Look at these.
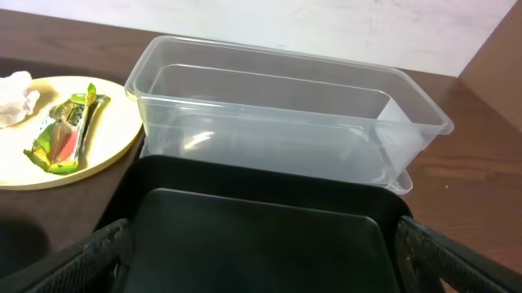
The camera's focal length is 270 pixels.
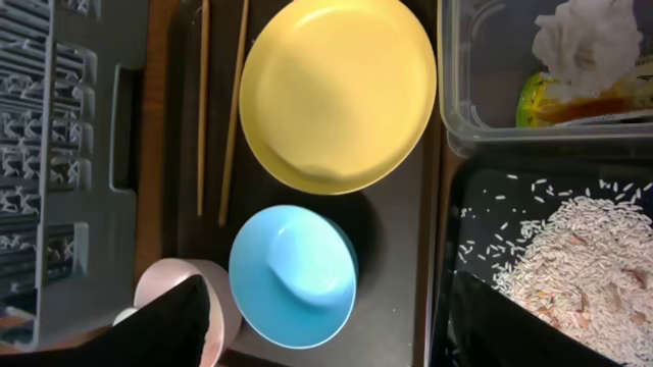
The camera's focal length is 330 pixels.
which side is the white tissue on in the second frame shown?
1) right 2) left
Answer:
1
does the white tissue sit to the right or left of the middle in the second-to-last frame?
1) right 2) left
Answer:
2
